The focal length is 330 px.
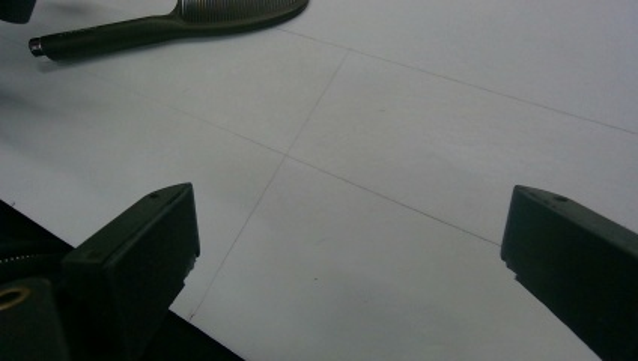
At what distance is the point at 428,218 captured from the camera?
0.180 metres

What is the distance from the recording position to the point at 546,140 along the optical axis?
0.621 ft

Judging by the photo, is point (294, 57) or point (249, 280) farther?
point (294, 57)

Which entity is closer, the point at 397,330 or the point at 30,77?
the point at 397,330

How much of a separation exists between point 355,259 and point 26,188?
22.7cm

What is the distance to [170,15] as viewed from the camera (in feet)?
0.832

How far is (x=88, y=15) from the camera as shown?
28.4 centimetres

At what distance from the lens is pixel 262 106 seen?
22.3 centimetres

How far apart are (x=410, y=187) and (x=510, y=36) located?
5.20 inches

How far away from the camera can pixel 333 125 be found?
0.210 metres

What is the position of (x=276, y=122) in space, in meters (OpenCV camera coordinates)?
(-0.028, -0.038, 0.217)

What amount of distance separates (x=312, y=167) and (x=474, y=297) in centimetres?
11.2

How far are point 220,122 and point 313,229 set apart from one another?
0.100m

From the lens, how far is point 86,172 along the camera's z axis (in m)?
0.220

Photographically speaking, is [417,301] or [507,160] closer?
[417,301]

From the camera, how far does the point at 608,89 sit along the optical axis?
0.645ft

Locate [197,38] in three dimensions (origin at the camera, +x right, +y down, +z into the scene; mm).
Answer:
(-95, -112, 256)
